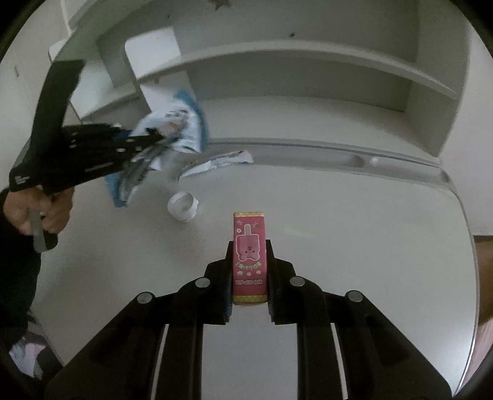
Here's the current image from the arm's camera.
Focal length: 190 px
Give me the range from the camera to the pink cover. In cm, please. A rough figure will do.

around 10 cm

